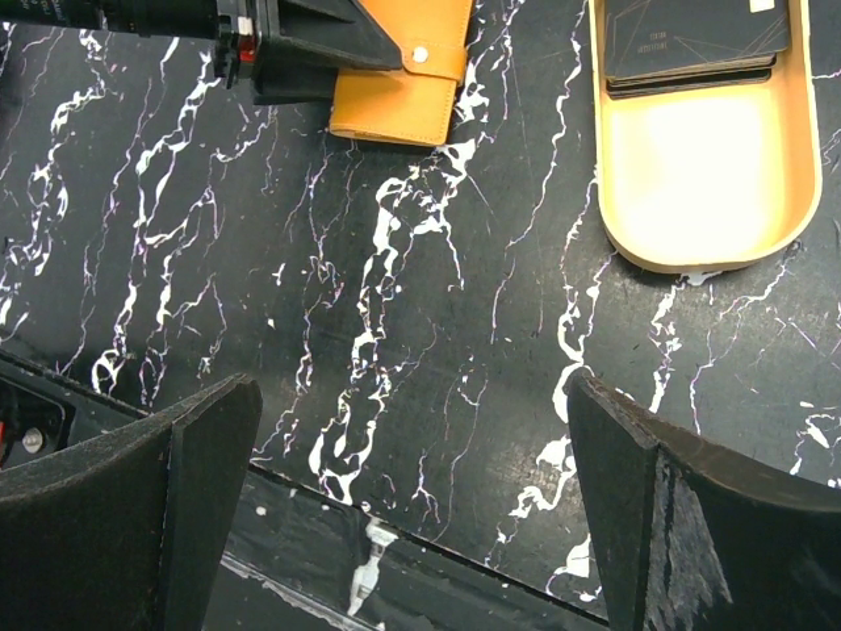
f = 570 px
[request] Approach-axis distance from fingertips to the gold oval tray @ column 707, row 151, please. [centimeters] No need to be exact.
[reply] 19 cm.
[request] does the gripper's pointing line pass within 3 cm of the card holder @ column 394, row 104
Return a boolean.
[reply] False
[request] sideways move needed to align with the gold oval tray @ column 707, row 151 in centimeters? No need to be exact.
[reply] 16 cm right.
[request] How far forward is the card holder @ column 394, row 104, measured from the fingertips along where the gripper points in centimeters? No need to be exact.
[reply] 25 cm.
